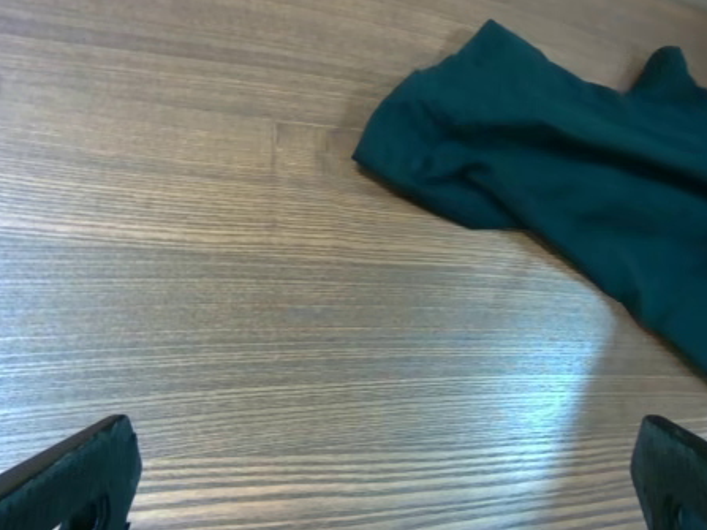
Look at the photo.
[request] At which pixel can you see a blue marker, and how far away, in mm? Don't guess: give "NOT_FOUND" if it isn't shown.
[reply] NOT_FOUND
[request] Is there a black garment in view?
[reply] yes
